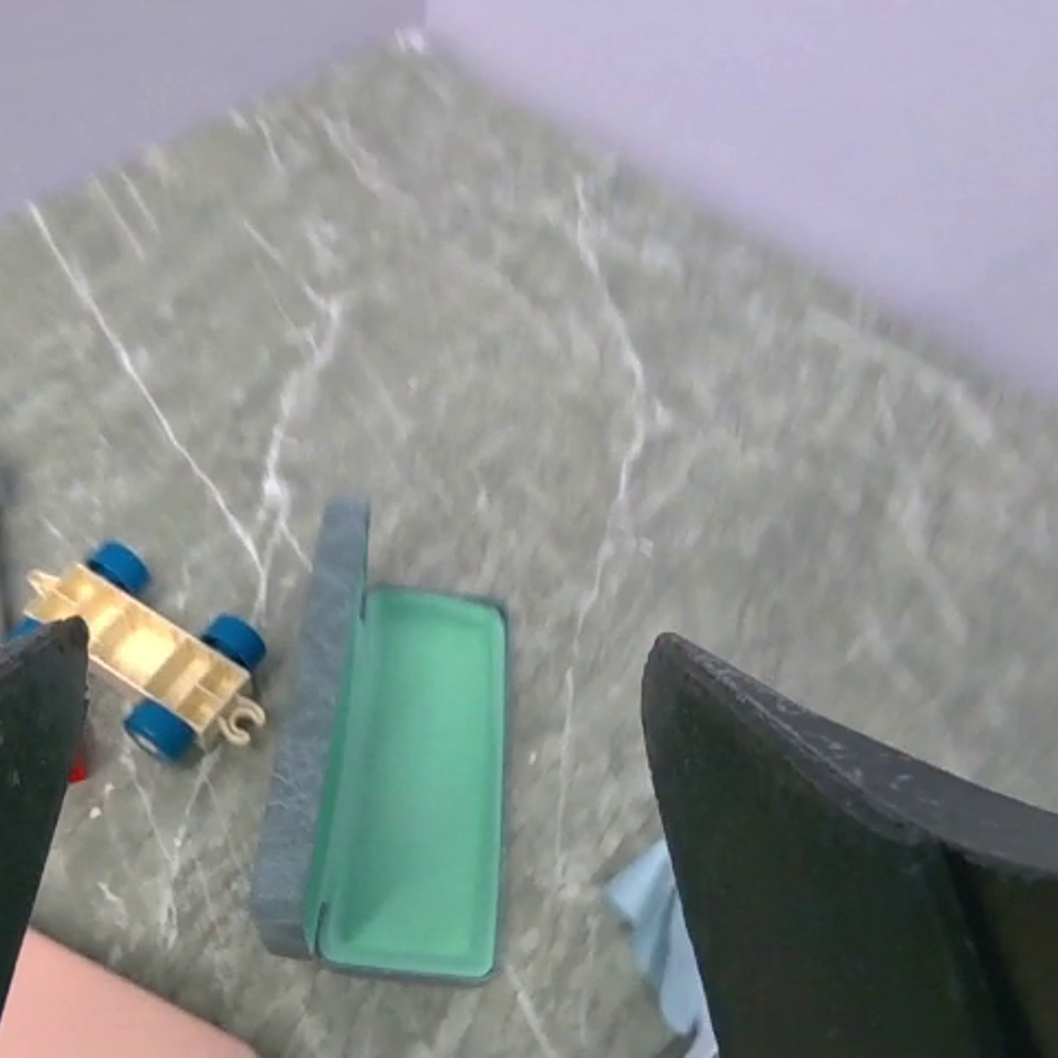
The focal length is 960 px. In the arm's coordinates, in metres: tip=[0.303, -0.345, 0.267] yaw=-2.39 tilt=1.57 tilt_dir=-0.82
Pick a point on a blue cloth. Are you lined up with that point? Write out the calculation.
Blue cloth: pixel (640, 893)
Spot straight below the gripper: (326, 1011)
Gap right in the image ~ 0.114 m
Gap up in the image ~ 0.039 m
Image right, in the arm's axes = (cos(yaw), sin(yaw)) = (cos(-2.39), sin(-2.39)) = (-0.731, -0.683)
Image up, in the arm's axes = (-sin(yaw), cos(yaw)) = (0.683, -0.731)
Move = gap right * image right + gap up * image up = 0.114 * (-0.731, -0.683) + 0.039 * (0.683, -0.731) = (-0.057, -0.106) m
Goal = tip + move = (0.303, -0.345) + (-0.057, -0.106) = (0.246, -0.451) m
Length of the move = sqrt((-0.057)**2 + (-0.106)**2) = 0.120 m
Lined up (within 0.02 m)? 0.120 >= 0.02, so no
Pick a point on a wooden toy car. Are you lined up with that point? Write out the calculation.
Wooden toy car: pixel (186, 673)
Spot straight below the gripper: (326, 1011)
Gap right in the image ~ -0.066 m
Gap up in the image ~ 0.124 m
Image right, in the arm's axes = (cos(yaw), sin(yaw)) = (cos(-2.39), sin(-2.39)) = (-0.731, -0.683)
Image up, in the arm's axes = (-sin(yaw), cos(yaw)) = (0.683, -0.731)
Move = gap right * image right + gap up * image up = -0.066 * (-0.731, -0.683) + 0.124 * (0.683, -0.731) = (0.133, -0.046) m
Goal = tip + move = (0.303, -0.345) + (0.133, -0.046) = (0.436, -0.391) m
Length of the move = sqrt(0.133**2 + (-0.046)**2) = 0.141 m
Lined up (within 0.02 m)? 0.141 >= 0.02, so no
